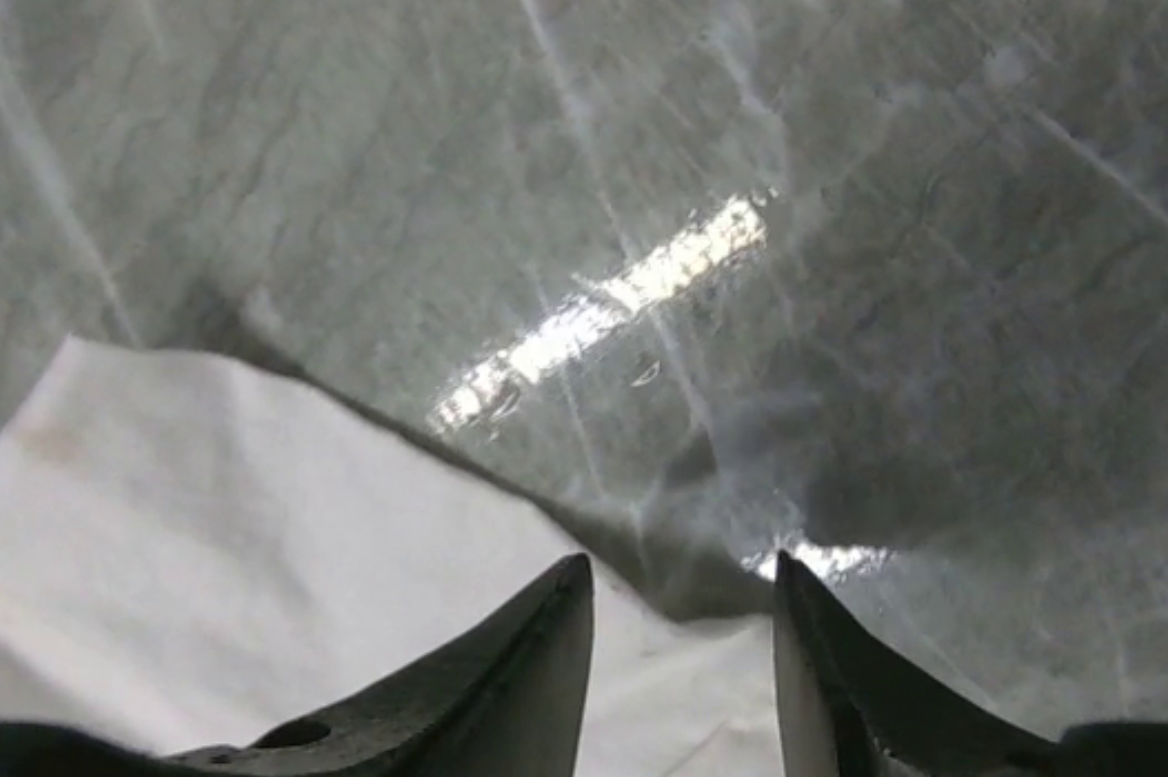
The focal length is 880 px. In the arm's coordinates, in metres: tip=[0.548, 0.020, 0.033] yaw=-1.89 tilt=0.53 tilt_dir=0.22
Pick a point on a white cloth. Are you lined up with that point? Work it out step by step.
White cloth: at (216, 553)
Going straight down, the gripper lands at: (707, 536)
Offset right in the picture: about -0.119 m
Offset up in the picture: about -0.022 m
Picture right, in the arm's axes = (cos(yaw), sin(yaw)) = (cos(-1.89), sin(-1.89)) = (-0.314, -0.949)
Picture up, in the arm's axes = (-sin(yaw), cos(yaw)) = (0.949, -0.314)
Move = offset right * picture right + offset up * picture up = -0.119 * (-0.314, -0.949) + (-0.022) * (0.949, -0.314) = (0.016, 0.120) m
Goal = tip + move = (0.548, 0.020) + (0.016, 0.120) = (0.564, 0.140) m
Length of the move = sqrt(0.016^2 + 0.120^2) = 0.121 m
Lined up (within 0.02 m)? 0.121 >= 0.02, so no
